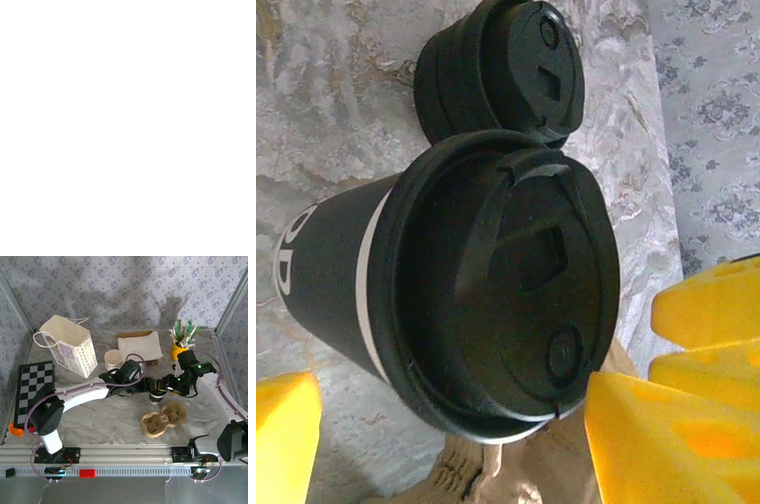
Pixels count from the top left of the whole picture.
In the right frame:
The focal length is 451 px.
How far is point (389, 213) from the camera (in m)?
0.108
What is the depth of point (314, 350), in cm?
21.3
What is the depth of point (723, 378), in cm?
9.1
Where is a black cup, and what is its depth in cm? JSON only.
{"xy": [486, 287], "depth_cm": 10.6}
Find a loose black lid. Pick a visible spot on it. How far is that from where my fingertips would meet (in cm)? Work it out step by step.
Where the fingertips would meet: pixel (452, 399), depth ≈ 9.3 cm
Loose black lid: pixel (504, 63), depth ≈ 21.3 cm
Ahead = object depth - fingertip depth = 21.3 - 9.3 = 12.0 cm
Right of the fingertips ≈ 2.6 cm
Down from the fingertips ≈ -11.4 cm
Distance = sqrt(ahead^2 + right^2 + down^2) = sqrt(12.0^2 + 2.6^2 + (-11.4)^2) = 16.8 cm
